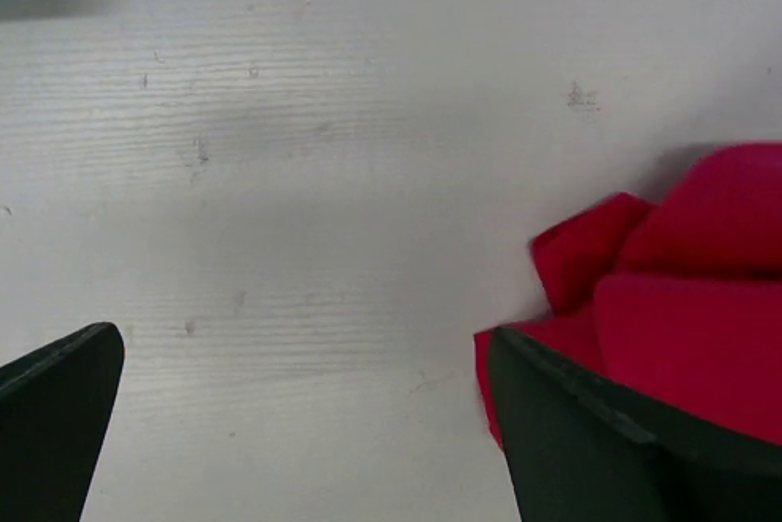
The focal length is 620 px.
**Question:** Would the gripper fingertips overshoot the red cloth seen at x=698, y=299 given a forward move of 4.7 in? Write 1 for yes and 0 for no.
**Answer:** 1

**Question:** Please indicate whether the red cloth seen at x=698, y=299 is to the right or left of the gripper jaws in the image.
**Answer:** Right

